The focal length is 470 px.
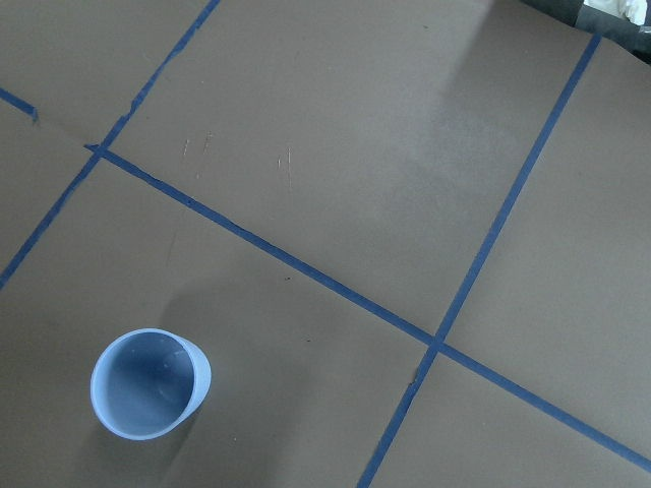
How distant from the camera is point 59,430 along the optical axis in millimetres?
431

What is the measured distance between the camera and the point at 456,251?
47.8 centimetres

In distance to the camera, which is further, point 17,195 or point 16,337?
point 17,195

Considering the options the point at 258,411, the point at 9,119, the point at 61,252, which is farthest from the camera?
the point at 9,119

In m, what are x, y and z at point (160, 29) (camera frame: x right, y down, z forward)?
(-0.188, -0.240, 0.529)

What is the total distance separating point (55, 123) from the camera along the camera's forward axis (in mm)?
500

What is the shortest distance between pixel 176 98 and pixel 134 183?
0.105 meters

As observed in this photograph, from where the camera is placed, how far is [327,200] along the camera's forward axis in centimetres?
48.7

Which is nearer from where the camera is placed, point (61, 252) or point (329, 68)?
point (61, 252)

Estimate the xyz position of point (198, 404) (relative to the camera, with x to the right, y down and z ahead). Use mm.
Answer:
(-114, 144, 419)

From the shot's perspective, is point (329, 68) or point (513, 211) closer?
point (513, 211)

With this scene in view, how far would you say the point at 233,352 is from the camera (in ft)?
1.477

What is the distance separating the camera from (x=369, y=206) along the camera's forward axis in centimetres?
48.7

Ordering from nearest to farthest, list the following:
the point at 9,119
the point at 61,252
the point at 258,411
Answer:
1. the point at 258,411
2. the point at 61,252
3. the point at 9,119

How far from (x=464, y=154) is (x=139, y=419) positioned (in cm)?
40.1

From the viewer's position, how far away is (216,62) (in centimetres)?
52.2

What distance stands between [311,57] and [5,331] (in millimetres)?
420

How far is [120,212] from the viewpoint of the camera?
479 mm

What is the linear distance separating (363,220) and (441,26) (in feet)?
0.814

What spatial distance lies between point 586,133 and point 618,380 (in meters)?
0.258

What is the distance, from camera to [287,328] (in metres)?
0.456

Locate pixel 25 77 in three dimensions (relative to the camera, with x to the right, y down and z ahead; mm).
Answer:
(-329, -180, 512)

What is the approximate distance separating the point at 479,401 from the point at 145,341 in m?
0.310
